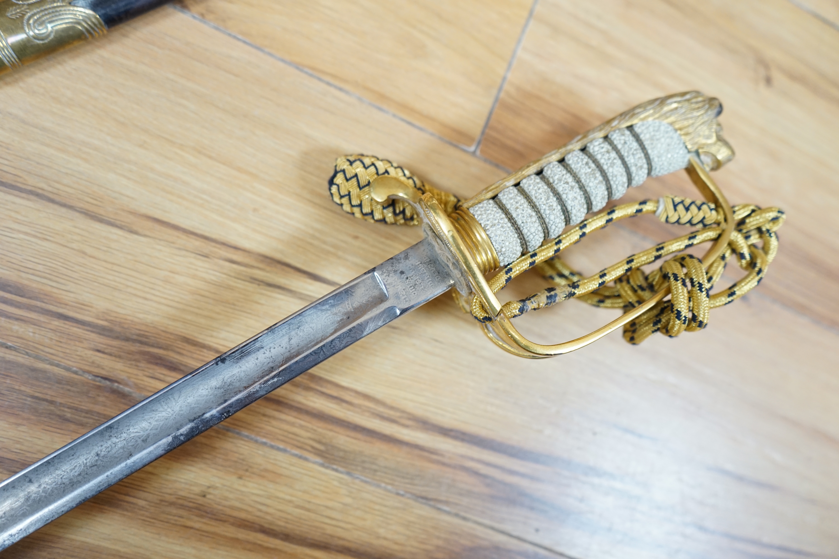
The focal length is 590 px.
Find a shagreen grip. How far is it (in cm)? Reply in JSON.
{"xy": [577, 187], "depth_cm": 26.3}
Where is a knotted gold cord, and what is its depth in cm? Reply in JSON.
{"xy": [594, 286], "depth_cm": 26.6}
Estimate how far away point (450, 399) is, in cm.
31.7
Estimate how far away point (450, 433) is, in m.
0.318
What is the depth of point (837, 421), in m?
0.368
